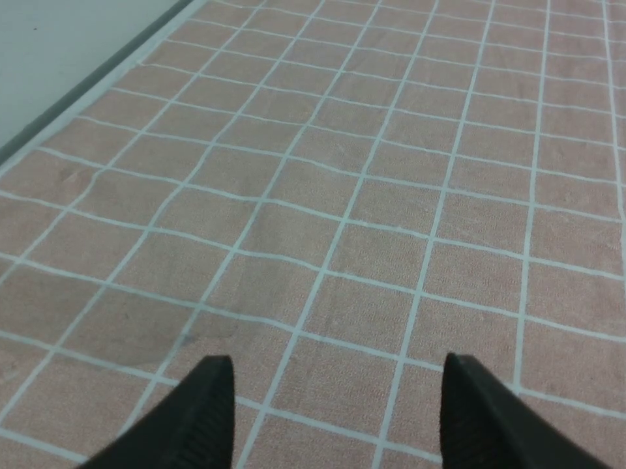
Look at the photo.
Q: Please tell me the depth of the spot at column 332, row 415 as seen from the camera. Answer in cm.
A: 23.2 cm.
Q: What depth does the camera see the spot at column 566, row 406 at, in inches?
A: About 9.2 in from the camera.
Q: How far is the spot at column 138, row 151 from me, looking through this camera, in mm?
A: Approximately 357 mm.
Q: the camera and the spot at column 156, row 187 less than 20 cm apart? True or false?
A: False
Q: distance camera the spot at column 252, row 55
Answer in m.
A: Approximately 0.446 m.
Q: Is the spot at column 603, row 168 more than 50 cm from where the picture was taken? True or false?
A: False
